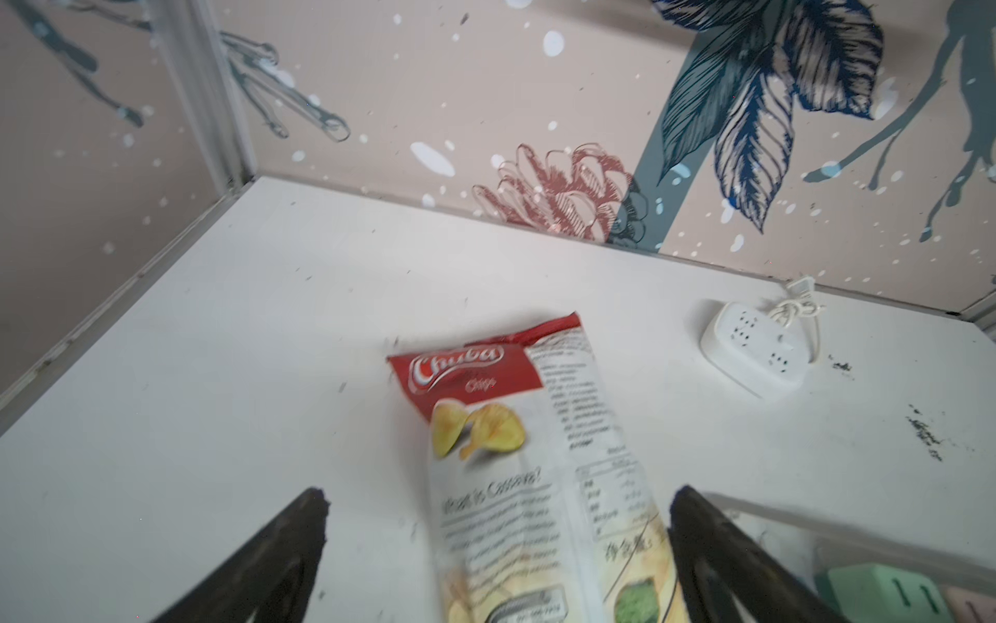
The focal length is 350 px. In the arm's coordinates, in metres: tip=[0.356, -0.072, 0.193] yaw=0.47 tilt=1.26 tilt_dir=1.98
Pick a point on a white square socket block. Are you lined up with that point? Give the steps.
White square socket block: pixel (762, 355)
Spot straight below the gripper: (435, 607)
Error right in the picture ~ 0.328 m
Error up in the picture ~ 0.199 m
Picture right, in the arm's axes = (cos(yaw), sin(yaw)) = (cos(0.47), sin(0.47)) = (0.892, 0.453)
Picture up, in the arm's axes = (-sin(yaw), cos(yaw)) = (-0.453, 0.892)
Move = error right * picture right + error up * picture up = 0.328 * (0.892, 0.453) + 0.199 * (-0.453, 0.892) = (0.202, 0.326) m
New position = tip + move = (0.356, -0.072) + (0.202, 0.326) = (0.558, 0.254) m
Distance to move = sqrt(0.202**2 + 0.326**2) = 0.384 m
Lined up (within 0.02 m)? 0.384 >= 0.02, so no
